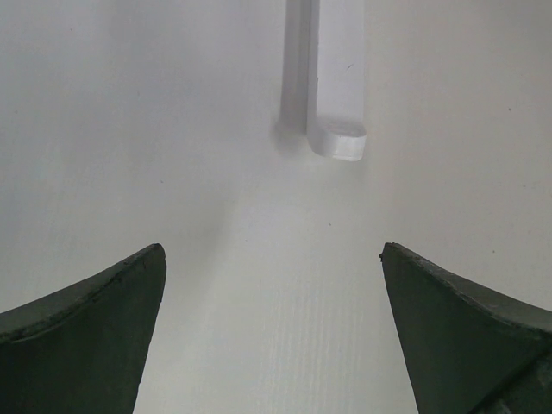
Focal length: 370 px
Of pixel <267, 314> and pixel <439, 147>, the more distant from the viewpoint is pixel <439, 147>.
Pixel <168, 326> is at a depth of 20.0 cm.
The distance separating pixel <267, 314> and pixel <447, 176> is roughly 14.7 cm.
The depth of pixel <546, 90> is 27.0 cm.
